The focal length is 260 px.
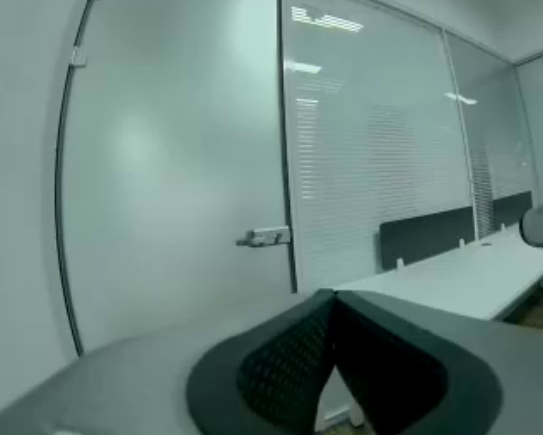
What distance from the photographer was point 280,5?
957 mm

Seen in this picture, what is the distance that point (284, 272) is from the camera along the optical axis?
1.023 meters

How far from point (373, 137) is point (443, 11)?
1.480 m

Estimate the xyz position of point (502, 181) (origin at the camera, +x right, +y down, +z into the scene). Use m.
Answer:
(1.719, -0.204, 1.444)

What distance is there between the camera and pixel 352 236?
1.105 meters

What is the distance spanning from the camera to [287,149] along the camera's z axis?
0.994 metres

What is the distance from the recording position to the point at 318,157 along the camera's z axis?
3.432 feet

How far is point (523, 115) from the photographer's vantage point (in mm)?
1608

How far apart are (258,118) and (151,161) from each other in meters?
0.427

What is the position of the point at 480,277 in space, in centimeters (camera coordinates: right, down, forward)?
(80.0, 27.4, 81.7)

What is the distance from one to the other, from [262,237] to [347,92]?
2.526ft

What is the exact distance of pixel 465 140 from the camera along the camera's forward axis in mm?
1317

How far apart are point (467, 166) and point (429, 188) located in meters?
0.421

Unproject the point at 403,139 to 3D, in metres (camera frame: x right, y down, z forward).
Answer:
(0.686, -0.401, 1.180)

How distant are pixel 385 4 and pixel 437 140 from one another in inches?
36.21

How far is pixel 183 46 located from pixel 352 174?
0.890 m

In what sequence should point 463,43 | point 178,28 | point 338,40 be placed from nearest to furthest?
point 178,28 → point 338,40 → point 463,43

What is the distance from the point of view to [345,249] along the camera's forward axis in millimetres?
1097

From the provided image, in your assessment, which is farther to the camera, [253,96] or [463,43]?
[463,43]

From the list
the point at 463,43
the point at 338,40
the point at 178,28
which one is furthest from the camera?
the point at 463,43

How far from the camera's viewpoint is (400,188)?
3.870ft

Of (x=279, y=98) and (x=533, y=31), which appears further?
(x=533, y=31)

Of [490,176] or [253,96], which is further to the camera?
[490,176]
